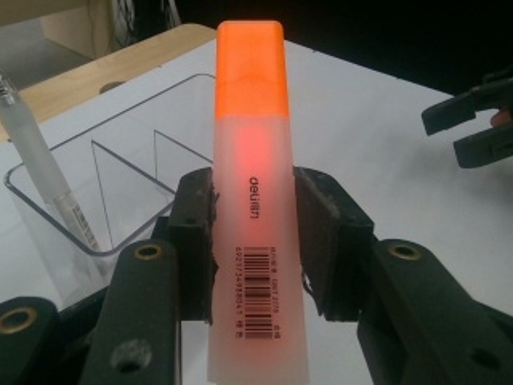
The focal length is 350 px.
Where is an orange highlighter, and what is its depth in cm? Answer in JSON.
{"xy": [257, 334], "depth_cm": 8.1}
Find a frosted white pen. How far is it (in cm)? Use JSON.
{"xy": [16, 116], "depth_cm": 13.0}
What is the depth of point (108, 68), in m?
0.468
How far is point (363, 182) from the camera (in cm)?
31.4
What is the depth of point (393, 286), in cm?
6.1
